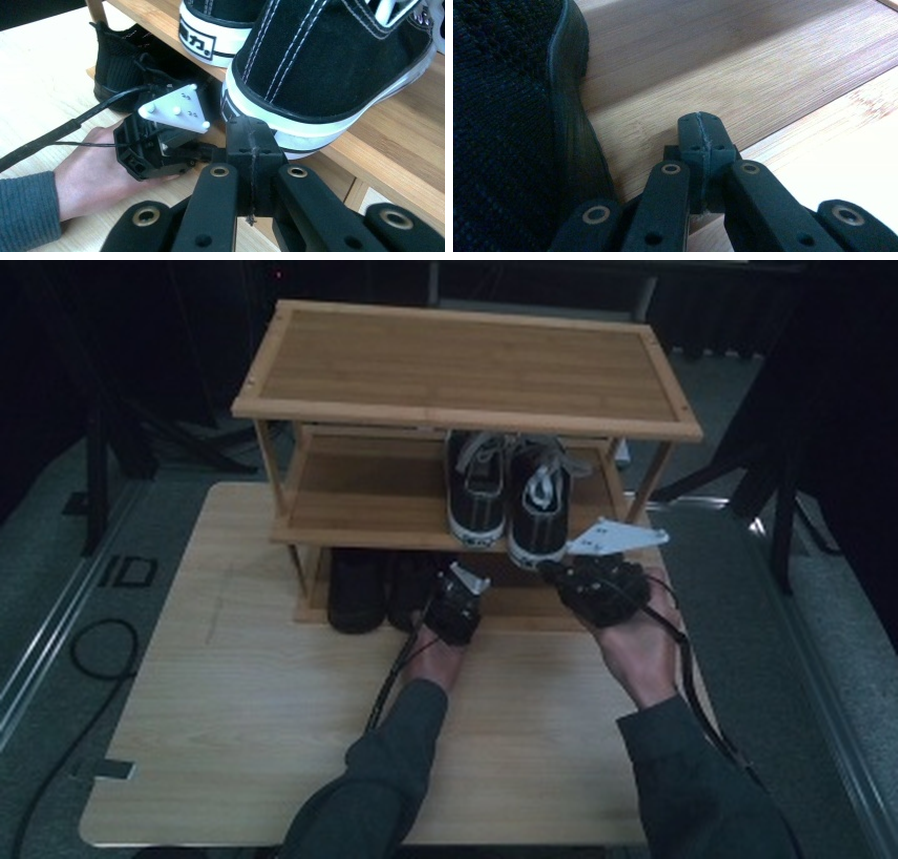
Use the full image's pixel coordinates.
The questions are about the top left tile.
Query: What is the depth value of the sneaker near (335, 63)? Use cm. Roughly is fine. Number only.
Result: 11
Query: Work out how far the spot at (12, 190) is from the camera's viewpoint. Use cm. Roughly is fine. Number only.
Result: 19
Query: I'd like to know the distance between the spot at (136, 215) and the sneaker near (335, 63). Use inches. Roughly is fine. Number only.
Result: 4
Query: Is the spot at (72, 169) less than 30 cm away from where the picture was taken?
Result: yes
